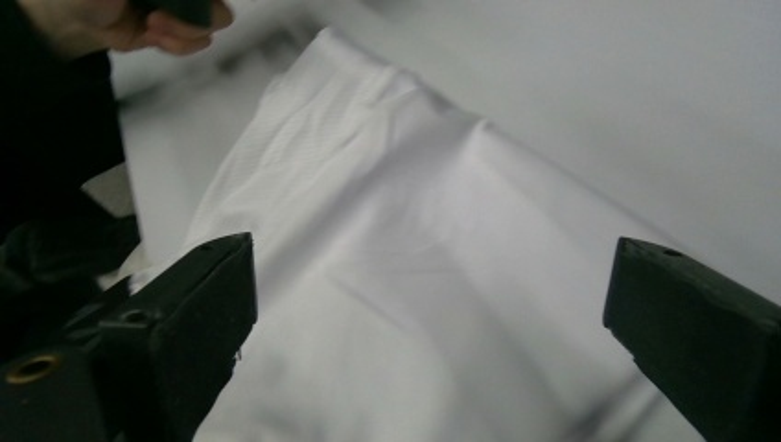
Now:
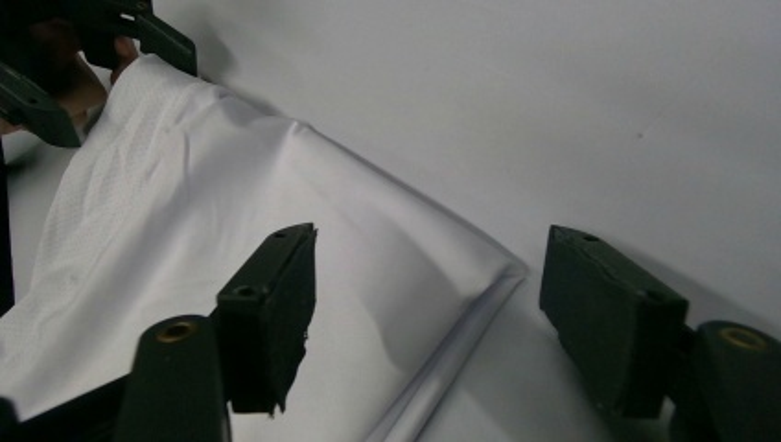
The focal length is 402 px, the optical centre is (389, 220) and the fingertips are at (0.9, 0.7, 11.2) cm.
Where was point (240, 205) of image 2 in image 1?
[427, 185]
